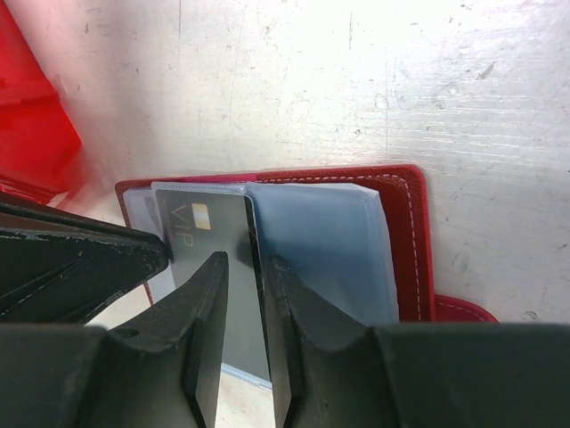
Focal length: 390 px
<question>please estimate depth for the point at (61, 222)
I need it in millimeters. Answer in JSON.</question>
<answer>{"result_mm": 148}</answer>
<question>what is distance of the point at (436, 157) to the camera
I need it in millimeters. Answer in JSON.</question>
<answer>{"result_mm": 106}</answer>
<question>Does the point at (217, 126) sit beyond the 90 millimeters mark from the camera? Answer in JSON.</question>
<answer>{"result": true}</answer>
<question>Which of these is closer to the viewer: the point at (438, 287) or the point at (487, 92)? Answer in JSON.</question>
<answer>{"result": "point at (487, 92)"}</answer>
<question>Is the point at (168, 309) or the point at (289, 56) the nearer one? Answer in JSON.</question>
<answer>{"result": "point at (168, 309)"}</answer>
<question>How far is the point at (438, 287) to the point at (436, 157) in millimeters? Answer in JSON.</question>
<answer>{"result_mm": 40}</answer>
